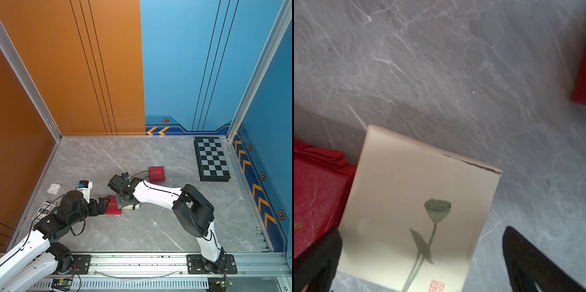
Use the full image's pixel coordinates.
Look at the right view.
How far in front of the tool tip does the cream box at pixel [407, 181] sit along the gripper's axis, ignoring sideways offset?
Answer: 1.7cm.
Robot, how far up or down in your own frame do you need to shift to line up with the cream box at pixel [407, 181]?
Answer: Up 2.3cm.
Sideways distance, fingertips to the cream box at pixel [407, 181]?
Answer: Left 0.9cm.
